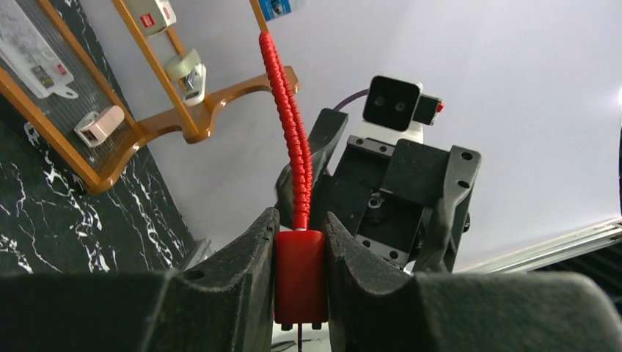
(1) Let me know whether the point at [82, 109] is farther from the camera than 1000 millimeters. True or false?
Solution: false
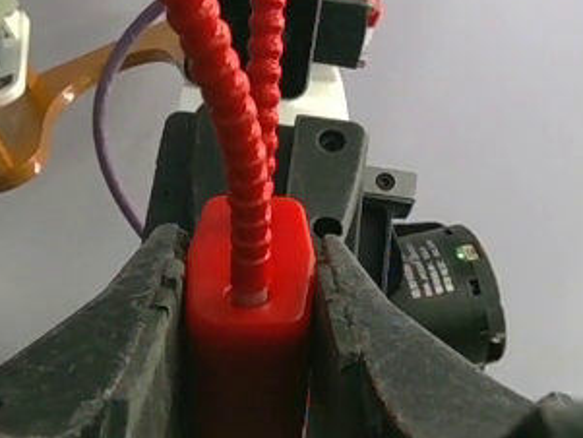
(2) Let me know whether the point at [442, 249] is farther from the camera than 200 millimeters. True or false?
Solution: true
